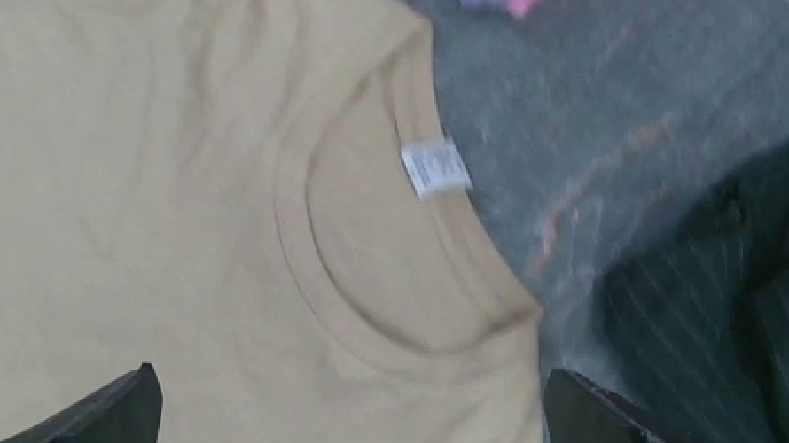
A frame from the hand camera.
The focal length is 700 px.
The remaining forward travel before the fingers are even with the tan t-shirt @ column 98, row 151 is 22.4cm.
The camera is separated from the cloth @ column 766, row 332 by 31.5cm.
